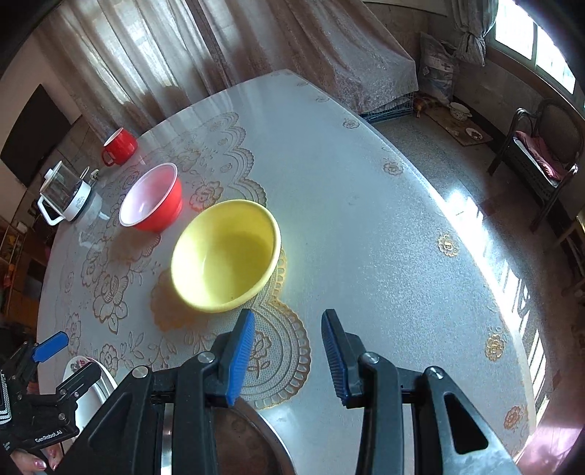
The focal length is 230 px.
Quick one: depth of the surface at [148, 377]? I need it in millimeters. Roughly 61 millimeters
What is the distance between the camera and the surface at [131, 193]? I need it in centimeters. Roughly 28.1 centimeters
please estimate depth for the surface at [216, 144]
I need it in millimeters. Roughly 362 millimeters
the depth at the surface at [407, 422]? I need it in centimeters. Roughly 12.9 centimeters
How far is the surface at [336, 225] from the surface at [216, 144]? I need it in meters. Roughly 0.283 meters
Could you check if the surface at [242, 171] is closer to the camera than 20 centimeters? No
